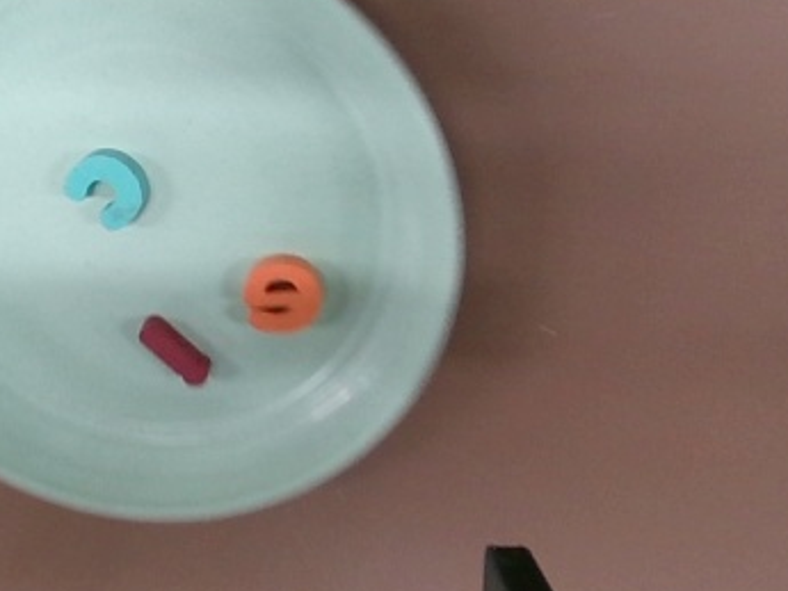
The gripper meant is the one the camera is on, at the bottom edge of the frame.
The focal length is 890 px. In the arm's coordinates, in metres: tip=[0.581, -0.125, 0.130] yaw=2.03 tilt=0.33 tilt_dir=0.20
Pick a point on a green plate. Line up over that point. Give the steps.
Green plate: at (53, 37)
Spot straight below the gripper: (283, 267)
Error right in the image ≈ -0.068 m
Error up in the image ≈ 0.072 m
Image right, in the arm's axes = (cos(yaw), sin(yaw)) = (cos(2.03), sin(2.03)) = (-0.443, 0.896)
Image up, in the arm's axes = (-sin(yaw), cos(yaw)) = (-0.896, -0.443)
Move = error right × image right + error up × image up = -0.068 × (-0.443, 0.896) + 0.072 × (-0.896, -0.443) = (-0.034, -0.093) m
New position = tip + move = (0.581, -0.125) + (-0.034, -0.093) = (0.547, -0.218) m
Distance to move = √((-0.034)² + (-0.093)²) = 0.099 m
Already lined up (within 0.02 m)? 0.099 ≥ 0.02, so no
